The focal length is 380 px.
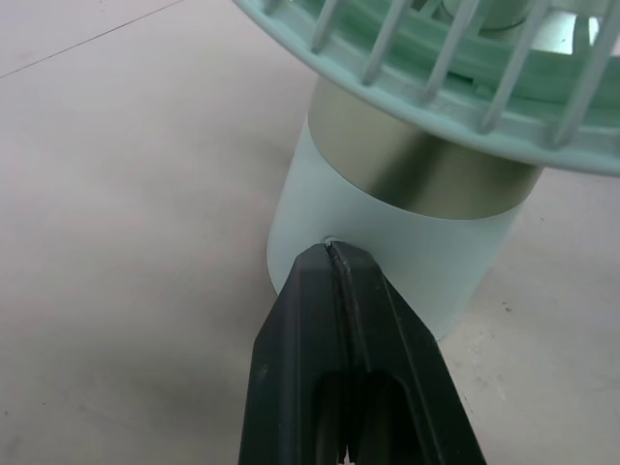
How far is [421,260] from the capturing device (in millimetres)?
94

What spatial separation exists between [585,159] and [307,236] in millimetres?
67

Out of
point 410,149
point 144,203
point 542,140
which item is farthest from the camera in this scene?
point 144,203

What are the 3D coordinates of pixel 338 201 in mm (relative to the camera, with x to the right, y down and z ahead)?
(6, -7, 93)

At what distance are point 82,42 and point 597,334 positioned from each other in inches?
12.14

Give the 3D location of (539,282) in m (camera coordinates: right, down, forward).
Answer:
(0.090, 0.020, 0.150)

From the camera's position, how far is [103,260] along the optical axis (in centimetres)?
12.8

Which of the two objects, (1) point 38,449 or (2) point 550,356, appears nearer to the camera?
(1) point 38,449

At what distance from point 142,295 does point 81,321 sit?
0.018 meters

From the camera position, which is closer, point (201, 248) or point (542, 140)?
point (542, 140)

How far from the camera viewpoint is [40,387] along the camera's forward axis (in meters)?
0.101

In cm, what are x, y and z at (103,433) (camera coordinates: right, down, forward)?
(-5.3, 5.2, 9.6)

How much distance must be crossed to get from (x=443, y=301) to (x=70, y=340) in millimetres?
109

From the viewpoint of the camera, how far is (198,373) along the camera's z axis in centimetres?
10.8

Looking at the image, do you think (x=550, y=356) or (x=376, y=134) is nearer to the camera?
(x=376, y=134)

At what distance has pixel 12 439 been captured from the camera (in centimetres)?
9.3

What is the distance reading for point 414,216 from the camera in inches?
3.38

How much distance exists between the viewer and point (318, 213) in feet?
0.326

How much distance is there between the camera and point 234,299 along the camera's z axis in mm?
125

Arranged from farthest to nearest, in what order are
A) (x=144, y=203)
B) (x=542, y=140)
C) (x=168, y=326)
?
(x=144, y=203) > (x=168, y=326) > (x=542, y=140)

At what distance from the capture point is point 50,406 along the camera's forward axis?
9.9cm

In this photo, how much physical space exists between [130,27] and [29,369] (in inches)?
9.33

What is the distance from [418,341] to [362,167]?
3.9 cm
